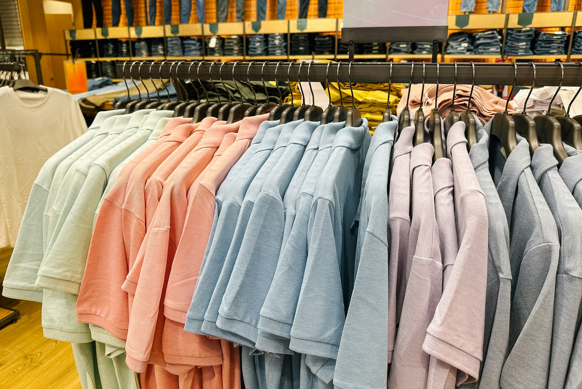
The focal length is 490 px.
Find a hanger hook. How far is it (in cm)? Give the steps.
Pixel: (558, 87)
Edge pixels: (548, 114), (562, 64)
Apparent size = √((562 − 548)² + (114 − 64)²) = 52 px
True size ≈ 10.8 cm
Distance from the camera = focal length × true size ÷ apparent size = 490 × 10.8 ÷ 52 = 101.8 cm
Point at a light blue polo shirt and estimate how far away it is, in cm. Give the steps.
Pixel: (331, 251)
Edge pixels: (313, 370), (350, 127)
Apparent size = √((350 − 313)² + (370 − 127)²) = 246 px
True size ≈ 43.8 cm
Distance from the camera = focal length × true size ÷ apparent size = 490 × 43.8 ÷ 246 = 87.2 cm
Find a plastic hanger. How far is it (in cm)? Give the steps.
Pixel: (552, 127)
Edge pixels: (557, 62), (558, 165)
Apparent size = √((558 − 557)² + (165 − 62)²) = 103 px
True size ≈ 20.5 cm
Distance from the camera = focal length × true size ÷ apparent size = 490 × 20.5 ÷ 103 = 97.5 cm
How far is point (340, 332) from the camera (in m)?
0.879
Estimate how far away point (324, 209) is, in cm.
88.2
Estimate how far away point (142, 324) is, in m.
1.003
